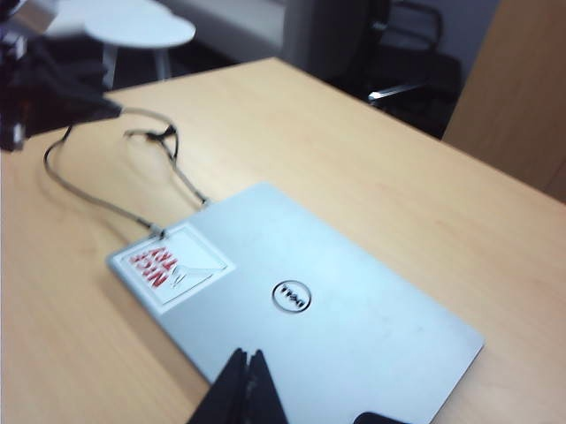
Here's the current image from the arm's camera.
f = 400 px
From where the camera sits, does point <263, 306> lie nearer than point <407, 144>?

yes

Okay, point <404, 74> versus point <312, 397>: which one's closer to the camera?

point <312, 397>

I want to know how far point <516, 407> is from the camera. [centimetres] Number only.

37.1

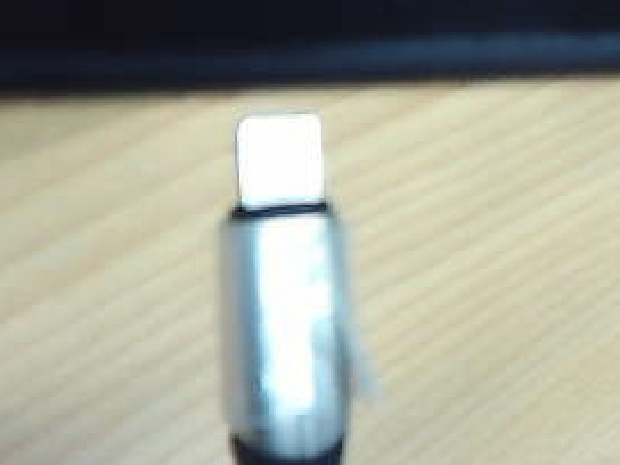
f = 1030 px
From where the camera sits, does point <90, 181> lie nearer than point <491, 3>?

no

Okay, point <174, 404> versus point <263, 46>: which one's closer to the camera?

point <263, 46>

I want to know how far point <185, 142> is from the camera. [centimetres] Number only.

17.3

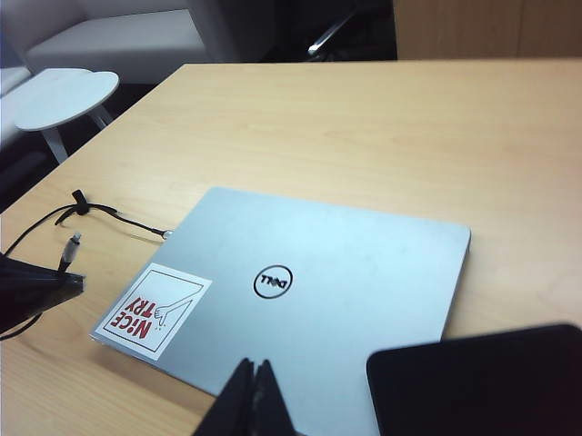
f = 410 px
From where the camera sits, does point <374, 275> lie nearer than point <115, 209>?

yes

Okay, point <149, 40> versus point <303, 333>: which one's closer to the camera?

point <303, 333>

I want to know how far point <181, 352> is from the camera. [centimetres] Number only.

37.4

